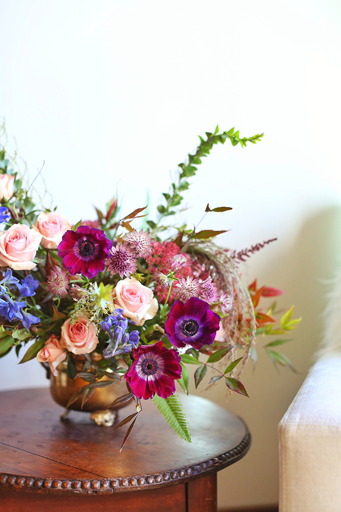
> Could you estimate how far the peach rose at (x=135, y=300) is from the camera? Measure in inches. Use a full sentence.
The peach rose at (x=135, y=300) has a depth from the camera of 31.4 in.
> narrower than 1.4 in, the peach rose at (x=135, y=300)?
no
> Estimate the distance from the camera to the blue flower cluster at (x=119, y=335). Measure in inches. Use a full sentence.
Along the camera's viewing axis, the blue flower cluster at (x=119, y=335) is 30.0 in out.
> What's the straight distance from the green leaf at (x=174, y=415) over to the gold footed vase at (x=96, y=400)? Measure in inches. Use a full sentence.
The distance from the green leaf at (x=174, y=415) to the gold footed vase at (x=96, y=400) is 7.6 in.
> How far away from the viewer does the gold footed vase at (x=96, y=400) sit? Measure in inches. Use a full sentence.
Along the camera's viewing axis, the gold footed vase at (x=96, y=400) is 37.2 in out.
> Estimate depth: the green leaf at (x=174, y=415). Measure in inches. Use a full sentence.
The range from the camera to the green leaf at (x=174, y=415) is 31.5 in.
